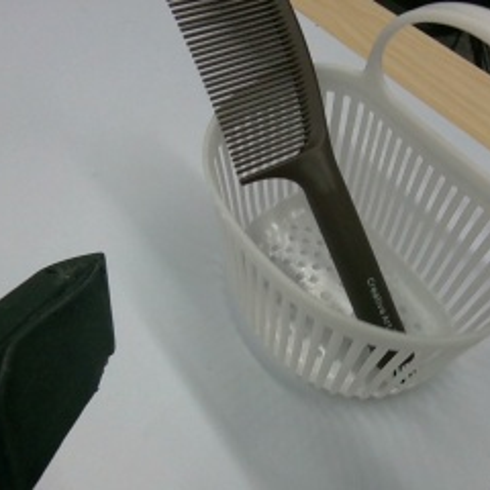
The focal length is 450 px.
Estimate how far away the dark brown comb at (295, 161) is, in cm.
18.8
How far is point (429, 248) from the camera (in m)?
0.218
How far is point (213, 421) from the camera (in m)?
0.207
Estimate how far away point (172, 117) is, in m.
0.320
